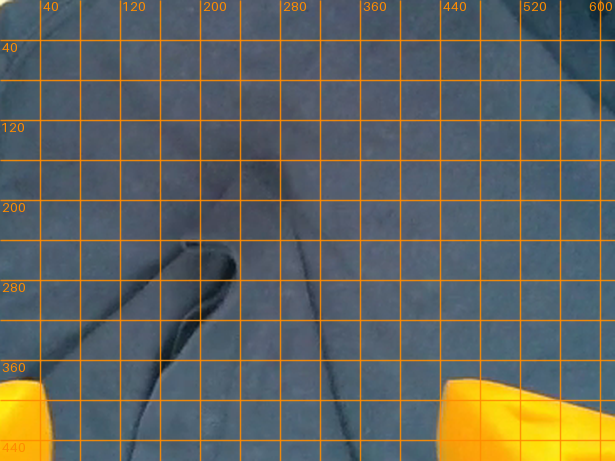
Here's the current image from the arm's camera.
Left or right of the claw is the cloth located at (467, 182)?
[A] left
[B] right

B

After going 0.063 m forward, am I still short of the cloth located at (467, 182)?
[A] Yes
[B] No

A

